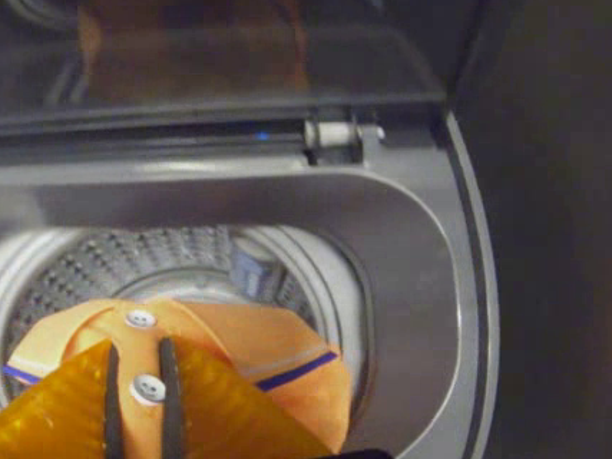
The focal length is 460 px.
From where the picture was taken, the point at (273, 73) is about 7.8 in away.
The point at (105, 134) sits 8.1 in from the camera.
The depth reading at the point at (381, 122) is 8.9 in.
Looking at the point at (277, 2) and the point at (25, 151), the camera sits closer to the point at (277, 2).
